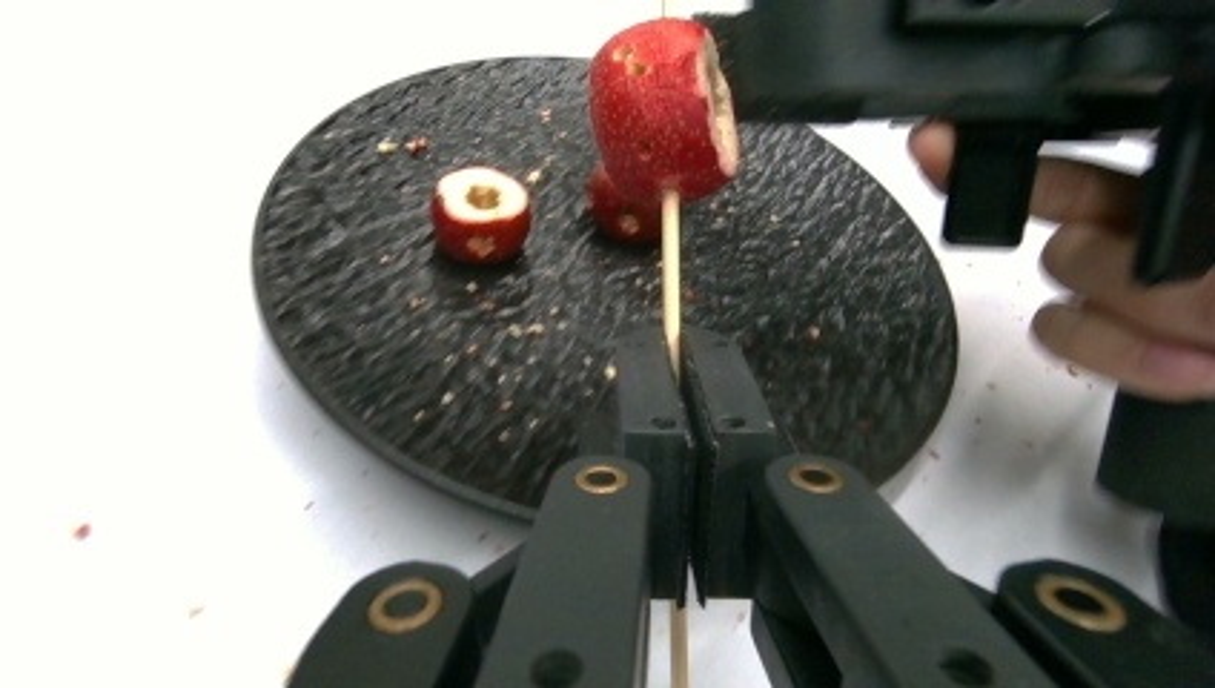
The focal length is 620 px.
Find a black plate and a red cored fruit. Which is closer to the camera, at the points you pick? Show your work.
Black plate: pixel (448, 354), depth: about 15.9 cm
Red cored fruit: pixel (482, 199), depth: about 18.8 cm
Comparison: 15.9 < 18.8
Closer: black plate
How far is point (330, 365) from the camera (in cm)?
14.2
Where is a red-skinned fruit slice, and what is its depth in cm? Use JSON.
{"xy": [626, 219], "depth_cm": 19.9}
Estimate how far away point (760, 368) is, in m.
0.178
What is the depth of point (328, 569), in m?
0.134
